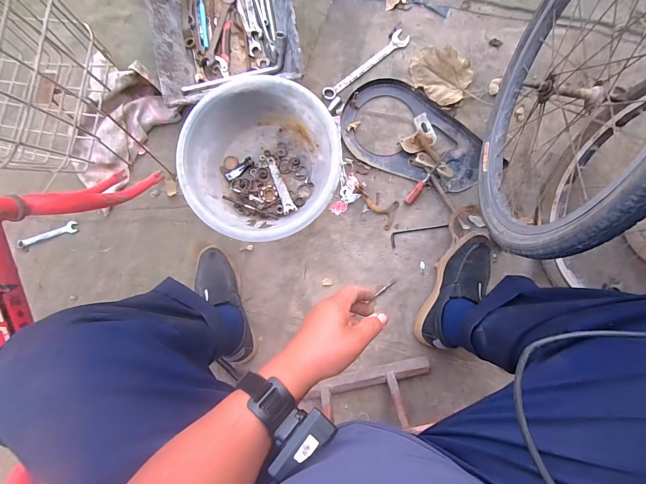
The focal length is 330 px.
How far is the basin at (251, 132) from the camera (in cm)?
73.0
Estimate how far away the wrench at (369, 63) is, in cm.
78.5
